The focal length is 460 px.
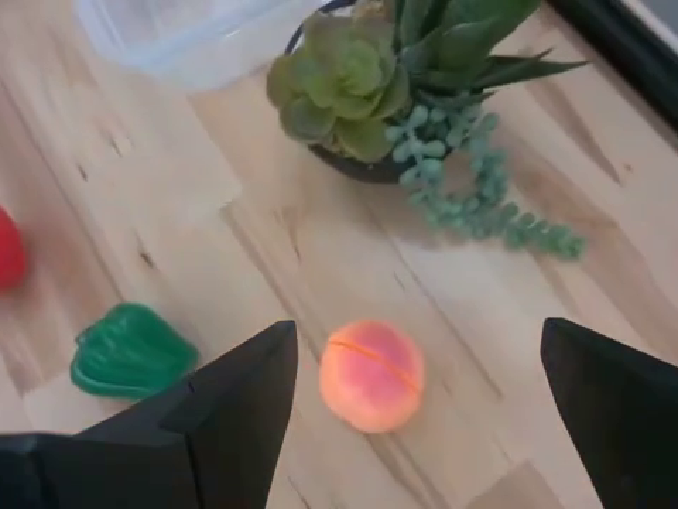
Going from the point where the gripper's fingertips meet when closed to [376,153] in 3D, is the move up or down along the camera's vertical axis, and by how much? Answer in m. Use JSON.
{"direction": "up", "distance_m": 0.065}

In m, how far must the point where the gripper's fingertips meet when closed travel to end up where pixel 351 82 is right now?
0.134

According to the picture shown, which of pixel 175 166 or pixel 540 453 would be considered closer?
pixel 540 453

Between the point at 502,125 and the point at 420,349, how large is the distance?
143mm

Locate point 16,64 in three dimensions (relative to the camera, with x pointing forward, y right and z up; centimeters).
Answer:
(33.8, -22.4, 13.3)

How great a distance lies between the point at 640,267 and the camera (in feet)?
0.783

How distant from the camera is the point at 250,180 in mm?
290

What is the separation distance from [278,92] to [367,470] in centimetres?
19.4

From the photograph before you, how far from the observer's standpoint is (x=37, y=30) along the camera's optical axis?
34.3cm

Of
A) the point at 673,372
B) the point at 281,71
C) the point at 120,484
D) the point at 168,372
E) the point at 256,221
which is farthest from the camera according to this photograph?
the point at 256,221

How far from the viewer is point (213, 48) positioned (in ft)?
1.037

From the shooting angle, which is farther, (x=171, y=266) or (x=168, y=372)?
(x=171, y=266)

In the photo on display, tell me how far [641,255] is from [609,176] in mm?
49

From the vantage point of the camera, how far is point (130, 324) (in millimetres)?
243

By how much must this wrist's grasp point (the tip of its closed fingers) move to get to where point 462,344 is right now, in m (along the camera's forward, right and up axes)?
(0.138, 0.048, -0.030)

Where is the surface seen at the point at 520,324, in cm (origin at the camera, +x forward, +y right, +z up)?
(24.3, 9.9, -3.8)

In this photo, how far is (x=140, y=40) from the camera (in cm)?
32.7

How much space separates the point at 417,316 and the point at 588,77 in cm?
18.0

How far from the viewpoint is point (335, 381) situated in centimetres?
21.8

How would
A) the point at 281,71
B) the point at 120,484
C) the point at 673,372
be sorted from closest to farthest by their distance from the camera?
the point at 120,484, the point at 673,372, the point at 281,71

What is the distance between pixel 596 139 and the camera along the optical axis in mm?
258

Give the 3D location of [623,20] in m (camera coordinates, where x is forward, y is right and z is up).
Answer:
(0.259, 0.170, 0.139)

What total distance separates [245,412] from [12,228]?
274 millimetres

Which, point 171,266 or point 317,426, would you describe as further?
point 171,266

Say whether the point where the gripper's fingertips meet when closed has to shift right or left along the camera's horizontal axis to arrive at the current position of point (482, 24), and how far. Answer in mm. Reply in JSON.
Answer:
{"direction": "right", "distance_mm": 35}

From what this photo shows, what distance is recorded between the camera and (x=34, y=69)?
1.098 ft

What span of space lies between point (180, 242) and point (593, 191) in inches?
9.71
